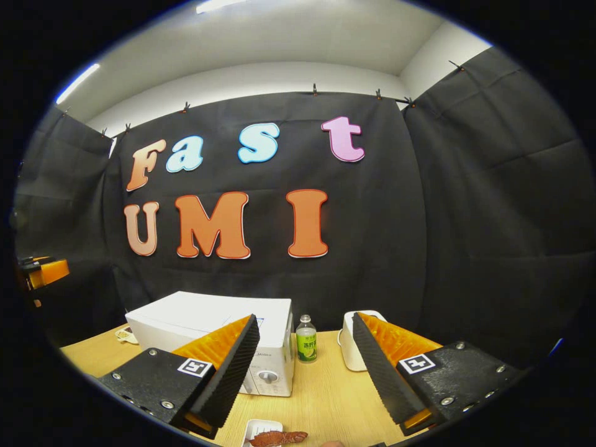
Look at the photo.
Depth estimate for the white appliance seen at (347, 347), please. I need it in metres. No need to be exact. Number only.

0.46

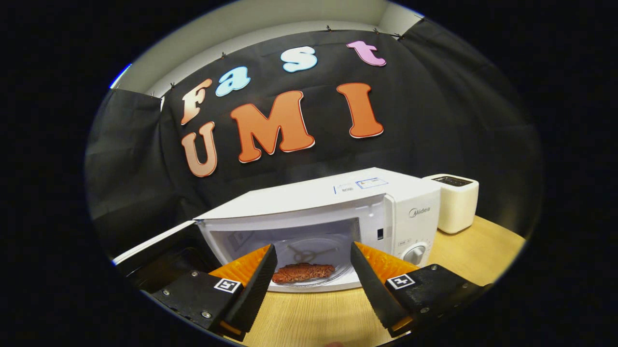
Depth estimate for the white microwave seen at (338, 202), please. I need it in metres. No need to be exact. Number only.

0.20

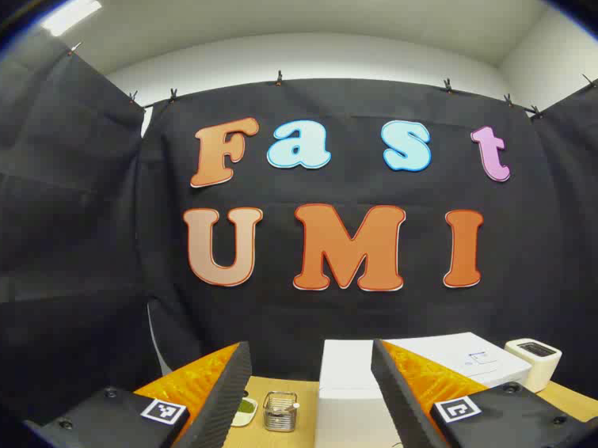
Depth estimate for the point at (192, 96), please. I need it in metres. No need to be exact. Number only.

1.08

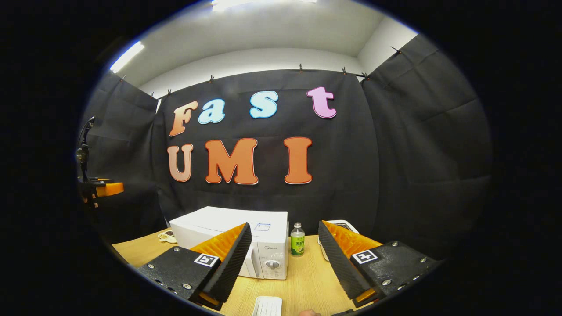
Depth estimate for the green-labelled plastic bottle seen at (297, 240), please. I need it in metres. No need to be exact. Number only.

0.52

